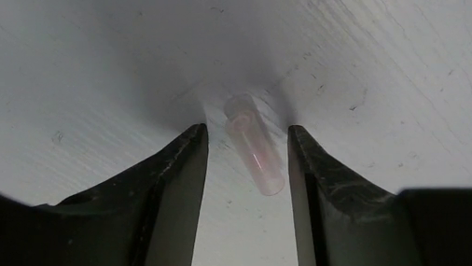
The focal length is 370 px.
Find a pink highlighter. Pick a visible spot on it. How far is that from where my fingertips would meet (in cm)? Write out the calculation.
Where the fingertips would meet: at (246, 130), depth ~ 14.9 cm
Pink highlighter: at (255, 148), depth ~ 15.7 cm
Forward = object depth - fingertip depth = 15.7 - 14.9 = 0.8 cm
Right of the fingertips ~ 0.3 cm
Down from the fingertips ~ 0.9 cm
Distance = sqrt(forward**2 + right**2 + down**2) = sqrt(0.8**2 + 0.3**2 + 0.9**2) = 1.2 cm
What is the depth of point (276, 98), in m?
0.14
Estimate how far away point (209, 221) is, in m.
0.18
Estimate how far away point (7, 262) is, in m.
0.04
